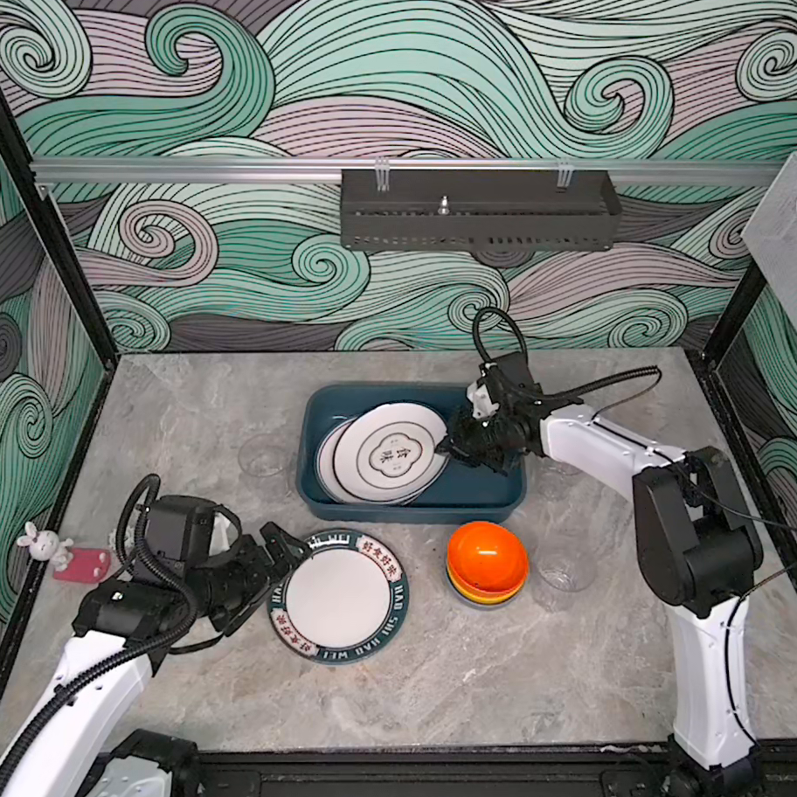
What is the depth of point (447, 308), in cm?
122.4
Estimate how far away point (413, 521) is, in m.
0.987
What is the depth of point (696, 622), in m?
0.587
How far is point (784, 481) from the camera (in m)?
1.084
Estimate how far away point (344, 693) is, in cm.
83.8
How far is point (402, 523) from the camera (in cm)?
99.1
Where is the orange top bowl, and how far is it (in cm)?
(485, 557), 92.0 cm
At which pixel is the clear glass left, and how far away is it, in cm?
(268, 466), 104.4 cm
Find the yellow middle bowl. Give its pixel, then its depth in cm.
(466, 592), 86.9 cm
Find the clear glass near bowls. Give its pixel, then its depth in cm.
(557, 578), 94.1 cm
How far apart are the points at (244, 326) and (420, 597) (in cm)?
63.7
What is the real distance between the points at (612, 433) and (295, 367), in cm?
70.1
